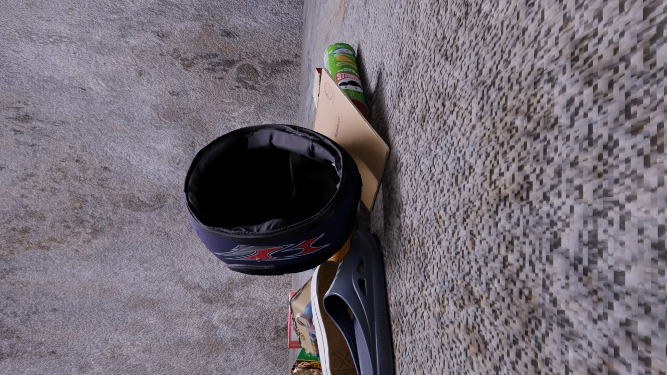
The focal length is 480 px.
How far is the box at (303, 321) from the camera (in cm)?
99.9
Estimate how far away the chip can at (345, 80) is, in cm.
93.2
